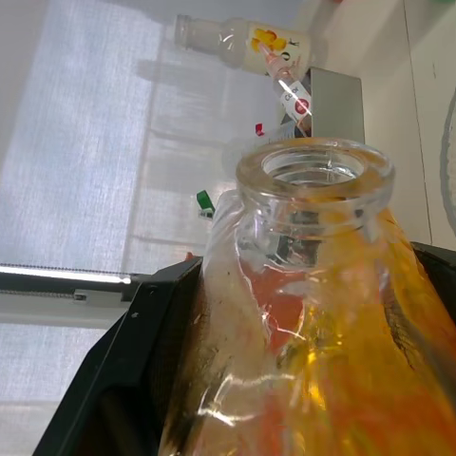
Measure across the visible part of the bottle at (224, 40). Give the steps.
Real size ≈ 17.9 cm
Endpoints: (175, 29), (311, 60)
Size in pixels = √((311 − 175)² + (60 − 29)²) = 139 px
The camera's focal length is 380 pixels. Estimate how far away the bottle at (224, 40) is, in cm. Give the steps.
Depth = focal length × real size / size in pixels = 380 × 17.9 / 139 = 48.9 cm
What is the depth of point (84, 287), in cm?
64.6
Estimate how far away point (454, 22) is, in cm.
25.0
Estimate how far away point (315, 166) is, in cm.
9.3
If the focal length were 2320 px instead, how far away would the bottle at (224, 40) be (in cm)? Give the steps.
Depth = focal length × real size / size in pixels = 2320 × 17.9 / 139 = 298.8 cm
